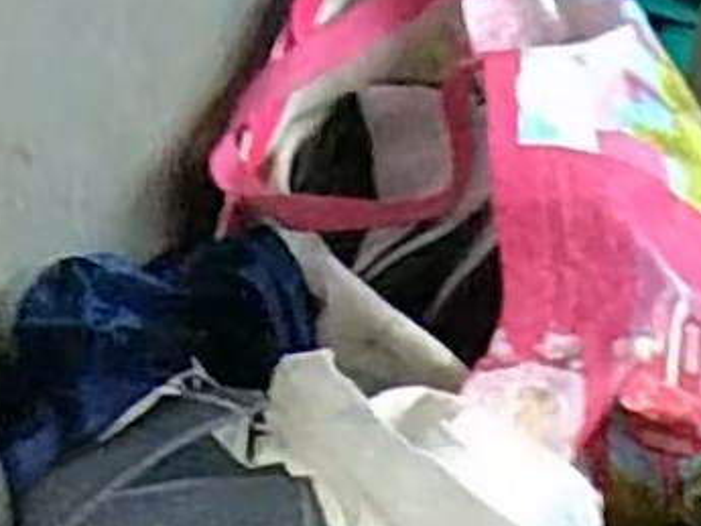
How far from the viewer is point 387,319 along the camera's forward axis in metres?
0.606

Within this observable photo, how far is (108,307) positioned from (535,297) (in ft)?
0.659

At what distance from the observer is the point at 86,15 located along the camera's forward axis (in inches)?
27.24

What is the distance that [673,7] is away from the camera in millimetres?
1071

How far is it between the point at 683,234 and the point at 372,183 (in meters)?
0.234

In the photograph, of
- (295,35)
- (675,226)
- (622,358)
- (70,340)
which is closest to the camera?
(622,358)

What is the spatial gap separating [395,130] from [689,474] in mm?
268

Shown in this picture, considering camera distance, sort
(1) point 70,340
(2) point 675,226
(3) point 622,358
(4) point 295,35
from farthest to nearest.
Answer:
(4) point 295,35
(1) point 70,340
(2) point 675,226
(3) point 622,358

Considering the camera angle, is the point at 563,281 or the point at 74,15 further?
the point at 74,15

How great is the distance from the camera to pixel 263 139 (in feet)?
2.433

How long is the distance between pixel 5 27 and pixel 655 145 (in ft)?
1.010

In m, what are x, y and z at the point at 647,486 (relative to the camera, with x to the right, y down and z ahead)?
(0.126, 0.095, 0.575)

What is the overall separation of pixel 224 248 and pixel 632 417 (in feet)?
0.796

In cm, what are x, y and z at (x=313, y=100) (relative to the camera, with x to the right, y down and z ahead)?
(-1.9, -8.8, 75.4)

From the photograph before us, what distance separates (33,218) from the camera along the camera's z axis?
2.313 ft

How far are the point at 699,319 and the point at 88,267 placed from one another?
11.24 inches

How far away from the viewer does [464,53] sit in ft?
2.457

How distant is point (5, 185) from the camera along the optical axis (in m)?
0.685

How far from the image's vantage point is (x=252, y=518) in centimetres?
47.2

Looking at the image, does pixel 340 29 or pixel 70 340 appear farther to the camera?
pixel 340 29

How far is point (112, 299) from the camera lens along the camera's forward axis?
65.6cm

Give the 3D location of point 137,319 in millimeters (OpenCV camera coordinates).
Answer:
(-97, 26, 643)
